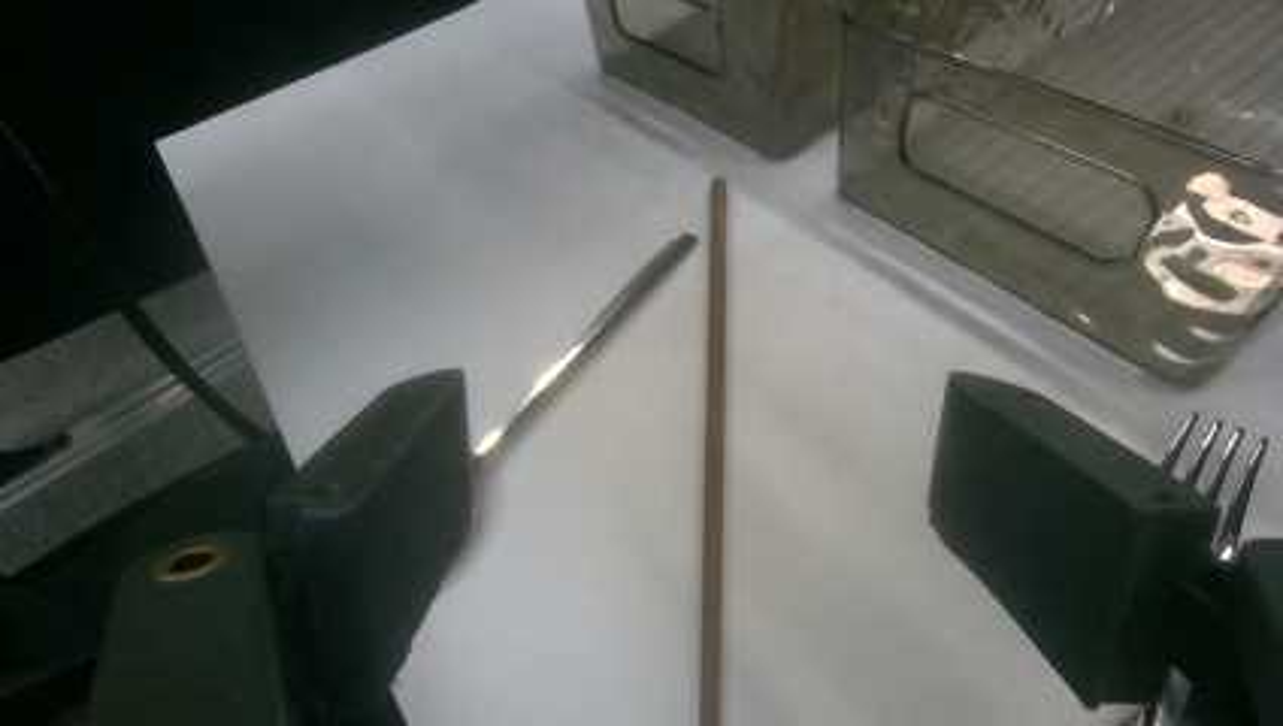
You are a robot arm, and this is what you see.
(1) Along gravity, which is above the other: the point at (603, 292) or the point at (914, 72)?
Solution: the point at (914, 72)
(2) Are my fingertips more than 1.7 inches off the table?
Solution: yes
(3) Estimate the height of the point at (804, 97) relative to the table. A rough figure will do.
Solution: 1 inch
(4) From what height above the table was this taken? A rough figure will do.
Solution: 7 inches
